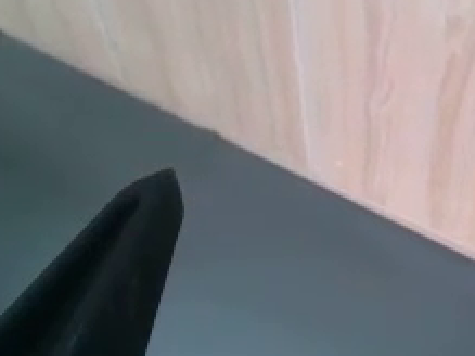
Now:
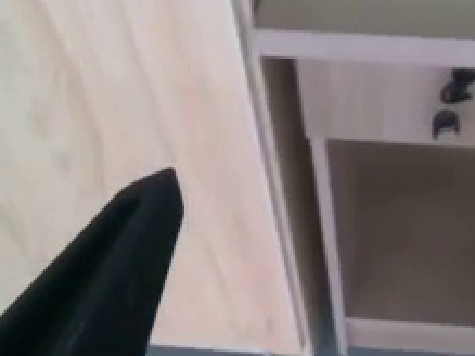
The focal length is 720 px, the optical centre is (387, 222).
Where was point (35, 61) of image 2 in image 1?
out of view
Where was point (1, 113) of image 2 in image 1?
out of view
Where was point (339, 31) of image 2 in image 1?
out of view
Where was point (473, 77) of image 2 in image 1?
out of view
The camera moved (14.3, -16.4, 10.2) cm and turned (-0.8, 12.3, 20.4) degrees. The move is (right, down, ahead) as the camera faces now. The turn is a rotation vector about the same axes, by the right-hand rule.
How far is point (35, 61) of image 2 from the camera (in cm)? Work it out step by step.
Match in image 1: out of view, so can't triangulate
Depth ≈ 62.6 cm
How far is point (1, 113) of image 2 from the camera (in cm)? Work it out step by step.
Match in image 1: out of view, so can't triangulate
Depth ≈ 68.0 cm
